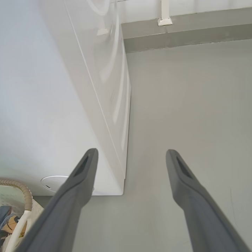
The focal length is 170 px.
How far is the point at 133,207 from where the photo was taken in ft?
1.22

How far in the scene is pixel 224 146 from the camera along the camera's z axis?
17.13 inches

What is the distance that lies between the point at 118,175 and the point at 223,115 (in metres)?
0.37

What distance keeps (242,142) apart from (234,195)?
14.7 centimetres

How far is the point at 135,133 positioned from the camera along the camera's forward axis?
50.8 centimetres

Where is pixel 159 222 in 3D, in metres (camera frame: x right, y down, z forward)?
(0.067, 0.196, 0.344)

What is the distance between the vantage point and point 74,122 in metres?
0.20

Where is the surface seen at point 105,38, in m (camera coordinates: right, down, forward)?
(-0.034, -0.142, 0.277)

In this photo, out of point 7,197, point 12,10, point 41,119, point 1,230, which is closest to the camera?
point 12,10

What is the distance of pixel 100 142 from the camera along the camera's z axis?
22.8 cm

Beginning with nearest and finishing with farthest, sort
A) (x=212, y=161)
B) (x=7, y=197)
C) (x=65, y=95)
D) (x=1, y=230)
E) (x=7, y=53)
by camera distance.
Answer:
1. (x=7, y=53)
2. (x=65, y=95)
3. (x=1, y=230)
4. (x=7, y=197)
5. (x=212, y=161)

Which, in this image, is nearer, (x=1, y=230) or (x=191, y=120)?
(x=1, y=230)

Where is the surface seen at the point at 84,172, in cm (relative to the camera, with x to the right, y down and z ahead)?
(-2.0, 2.2, 8.1)

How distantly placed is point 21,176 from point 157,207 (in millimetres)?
278

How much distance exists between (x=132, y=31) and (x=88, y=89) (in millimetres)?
756

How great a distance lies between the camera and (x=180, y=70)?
688mm

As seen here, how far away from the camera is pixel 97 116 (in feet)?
0.72

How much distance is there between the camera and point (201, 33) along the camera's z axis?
74.8 centimetres

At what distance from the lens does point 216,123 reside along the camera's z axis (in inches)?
19.32

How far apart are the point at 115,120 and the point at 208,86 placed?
0.44 m

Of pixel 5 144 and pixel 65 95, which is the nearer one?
pixel 65 95

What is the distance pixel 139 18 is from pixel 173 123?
2.149 feet
